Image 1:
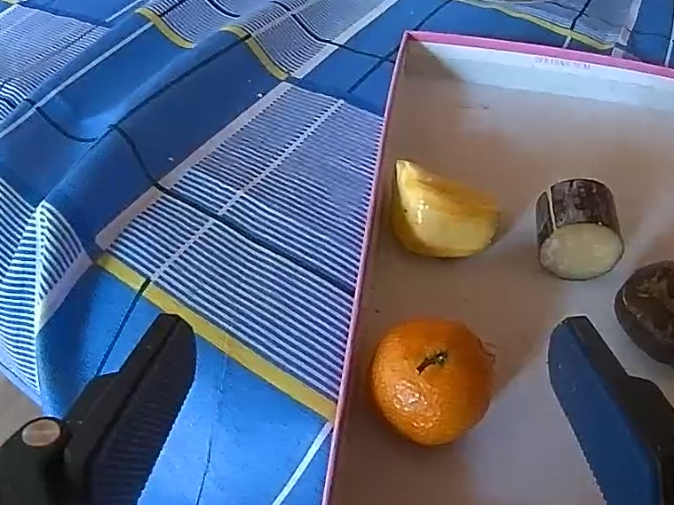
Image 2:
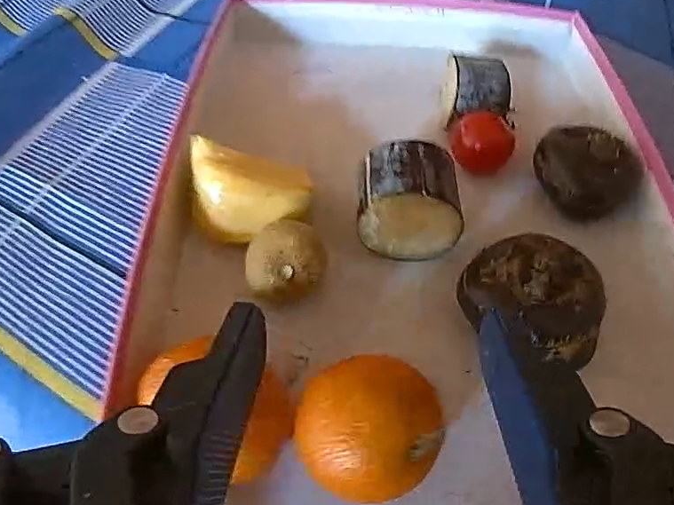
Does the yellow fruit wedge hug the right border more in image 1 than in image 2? yes
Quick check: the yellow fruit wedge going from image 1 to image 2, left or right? left
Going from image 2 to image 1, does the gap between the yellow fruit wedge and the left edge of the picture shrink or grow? grow
